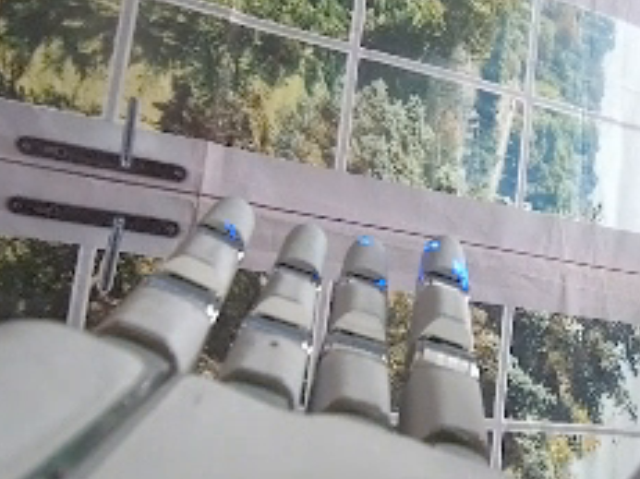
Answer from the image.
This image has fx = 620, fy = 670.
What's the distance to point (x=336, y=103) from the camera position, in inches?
24.3 in
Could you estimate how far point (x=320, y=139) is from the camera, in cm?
61.0 cm
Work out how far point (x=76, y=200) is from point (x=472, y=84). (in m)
0.382 m
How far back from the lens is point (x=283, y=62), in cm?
61.2 cm
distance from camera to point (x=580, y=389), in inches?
24.8 in
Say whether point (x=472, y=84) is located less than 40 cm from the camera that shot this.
no
